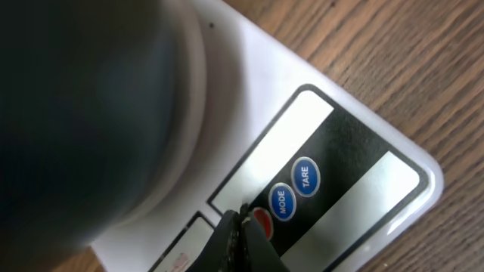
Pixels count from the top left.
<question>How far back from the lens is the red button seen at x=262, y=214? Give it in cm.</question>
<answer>10.3 centimeters.</answer>
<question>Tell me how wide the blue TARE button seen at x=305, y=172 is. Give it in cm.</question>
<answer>Somewhere near 1.1 centimeters.</answer>
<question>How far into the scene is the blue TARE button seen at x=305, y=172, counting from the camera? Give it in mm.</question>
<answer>Looks like 96 millimeters.</answer>
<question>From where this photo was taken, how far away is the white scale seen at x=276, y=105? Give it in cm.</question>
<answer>I'd estimate 9.9 centimeters.</answer>
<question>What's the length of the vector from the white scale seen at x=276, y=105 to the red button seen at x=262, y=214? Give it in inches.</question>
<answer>That's roughly 1.8 inches.</answer>
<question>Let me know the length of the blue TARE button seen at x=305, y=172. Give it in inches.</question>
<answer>Roughly 0.6 inches.</answer>
